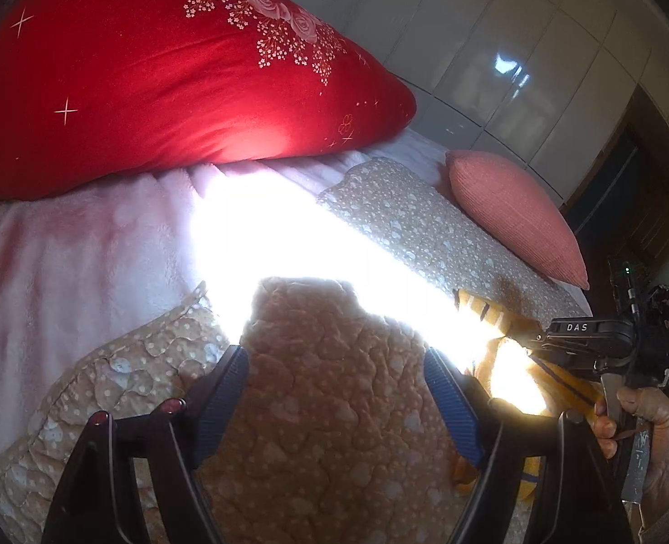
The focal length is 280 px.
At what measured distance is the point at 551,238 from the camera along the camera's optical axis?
1.455 feet

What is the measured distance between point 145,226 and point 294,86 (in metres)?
0.191

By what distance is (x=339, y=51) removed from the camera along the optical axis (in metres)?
0.271

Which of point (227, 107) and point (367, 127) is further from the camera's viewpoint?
point (367, 127)

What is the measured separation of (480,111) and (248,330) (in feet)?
6.940

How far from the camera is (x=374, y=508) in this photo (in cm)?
11.6

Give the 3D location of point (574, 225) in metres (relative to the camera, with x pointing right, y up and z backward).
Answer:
(2.718, 0.526, -2.269)

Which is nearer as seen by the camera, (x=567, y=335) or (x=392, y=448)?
(x=392, y=448)

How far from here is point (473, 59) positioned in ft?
4.432

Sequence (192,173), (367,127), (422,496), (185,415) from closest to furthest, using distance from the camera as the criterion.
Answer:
(185,415), (422,496), (192,173), (367,127)

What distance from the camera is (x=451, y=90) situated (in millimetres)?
1554

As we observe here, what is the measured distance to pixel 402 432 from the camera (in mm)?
162

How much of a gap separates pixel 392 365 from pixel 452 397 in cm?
11.7

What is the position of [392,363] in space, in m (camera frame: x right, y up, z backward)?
(0.044, -0.069, -0.201)

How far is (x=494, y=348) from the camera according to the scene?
24.3 cm

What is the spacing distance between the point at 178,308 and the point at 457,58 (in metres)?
2.190

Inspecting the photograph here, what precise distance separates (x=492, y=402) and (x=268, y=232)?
0.215 metres

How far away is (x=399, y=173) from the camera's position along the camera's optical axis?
0.490 metres

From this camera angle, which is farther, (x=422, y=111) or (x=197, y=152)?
(x=422, y=111)

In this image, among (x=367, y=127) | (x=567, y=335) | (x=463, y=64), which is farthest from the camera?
(x=463, y=64)

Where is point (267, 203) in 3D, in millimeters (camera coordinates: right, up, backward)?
(-68, 69, -270)

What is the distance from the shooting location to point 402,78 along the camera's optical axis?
5.394 feet

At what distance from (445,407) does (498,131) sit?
2140 millimetres
